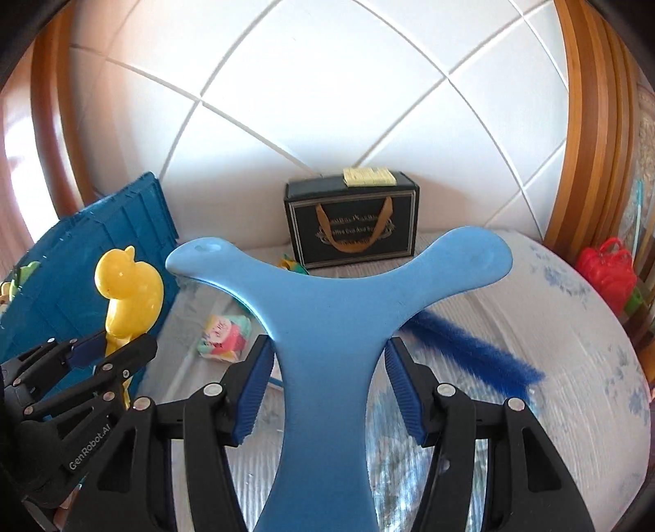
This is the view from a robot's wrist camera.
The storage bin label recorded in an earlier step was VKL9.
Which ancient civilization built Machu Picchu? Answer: The Inca civilization
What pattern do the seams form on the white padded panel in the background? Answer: The seams form a diamond-shaped grid across the panel.
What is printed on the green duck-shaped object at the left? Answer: The duck-shaped object is yellow, not green.
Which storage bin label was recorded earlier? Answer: VKL9
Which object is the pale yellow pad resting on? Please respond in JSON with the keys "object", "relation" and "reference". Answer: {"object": "pale yellow pad", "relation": "on", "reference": "black box-like bag with a brown ribbon handle"}
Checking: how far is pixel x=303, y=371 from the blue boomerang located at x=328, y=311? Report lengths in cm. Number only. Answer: 3.2
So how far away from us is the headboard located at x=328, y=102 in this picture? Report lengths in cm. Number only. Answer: 47.7
